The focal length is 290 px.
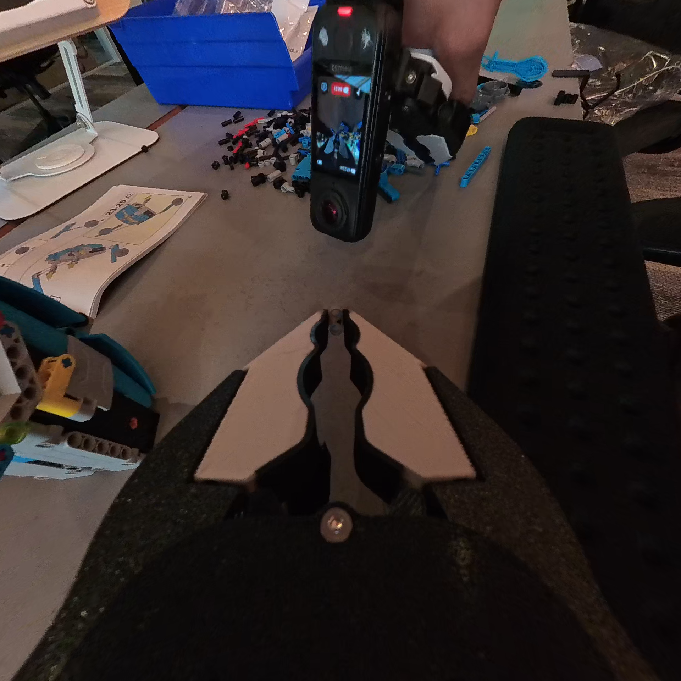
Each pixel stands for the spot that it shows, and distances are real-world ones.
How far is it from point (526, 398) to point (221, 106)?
0.59m

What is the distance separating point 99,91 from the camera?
2496 mm

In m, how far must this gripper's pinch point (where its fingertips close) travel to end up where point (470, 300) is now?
0.12

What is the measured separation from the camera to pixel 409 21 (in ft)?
0.51

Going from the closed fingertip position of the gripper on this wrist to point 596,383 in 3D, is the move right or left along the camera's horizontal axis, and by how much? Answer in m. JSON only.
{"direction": "right", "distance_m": 0.138}

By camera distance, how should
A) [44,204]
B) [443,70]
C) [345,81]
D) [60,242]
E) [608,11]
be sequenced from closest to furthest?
1. [345,81]
2. [443,70]
3. [60,242]
4. [44,204]
5. [608,11]

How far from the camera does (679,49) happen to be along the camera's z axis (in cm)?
74.2

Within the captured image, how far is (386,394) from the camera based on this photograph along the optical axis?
8.5cm

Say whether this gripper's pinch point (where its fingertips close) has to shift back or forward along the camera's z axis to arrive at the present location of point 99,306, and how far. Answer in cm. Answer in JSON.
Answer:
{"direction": "forward", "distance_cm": 9.5}

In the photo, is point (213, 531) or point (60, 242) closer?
point (213, 531)

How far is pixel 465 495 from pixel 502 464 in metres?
0.01

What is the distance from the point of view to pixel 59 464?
15.1cm

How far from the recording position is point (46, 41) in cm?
28.9

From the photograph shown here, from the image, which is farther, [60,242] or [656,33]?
[656,33]

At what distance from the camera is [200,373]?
8.00 inches

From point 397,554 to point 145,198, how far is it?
0.42m

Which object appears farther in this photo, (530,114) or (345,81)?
(530,114)

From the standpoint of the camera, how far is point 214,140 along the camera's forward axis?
0.40 metres

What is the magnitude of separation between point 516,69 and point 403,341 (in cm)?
48.1

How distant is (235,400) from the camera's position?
8.2cm

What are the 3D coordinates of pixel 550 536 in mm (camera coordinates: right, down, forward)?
(39, 37, 54)

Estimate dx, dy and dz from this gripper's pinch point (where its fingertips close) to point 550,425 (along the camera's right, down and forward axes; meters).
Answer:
(0.107, 0.058, -0.008)

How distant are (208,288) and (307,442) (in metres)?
0.22

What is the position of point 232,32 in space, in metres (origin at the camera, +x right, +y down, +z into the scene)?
(-0.139, -0.397, 0.368)

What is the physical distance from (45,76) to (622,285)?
361.6cm

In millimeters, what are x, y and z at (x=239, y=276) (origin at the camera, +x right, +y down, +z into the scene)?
(-89, -56, 252)

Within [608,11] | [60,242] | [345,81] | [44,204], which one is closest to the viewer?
[345,81]
